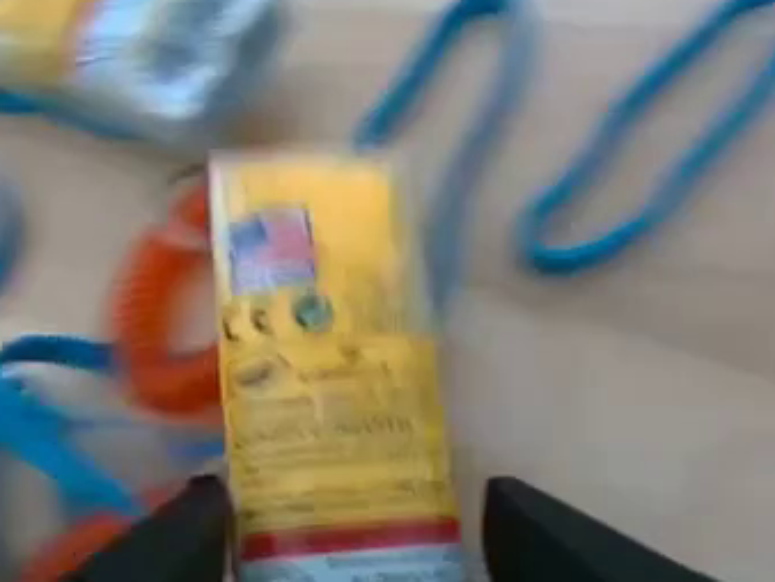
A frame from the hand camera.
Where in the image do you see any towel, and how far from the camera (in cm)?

I'd need a view that shows the towel, and this one doesn't.

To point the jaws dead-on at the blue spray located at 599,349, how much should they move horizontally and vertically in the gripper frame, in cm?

I can't tell, because I don't see any blue spray.

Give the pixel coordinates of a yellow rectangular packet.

335,459

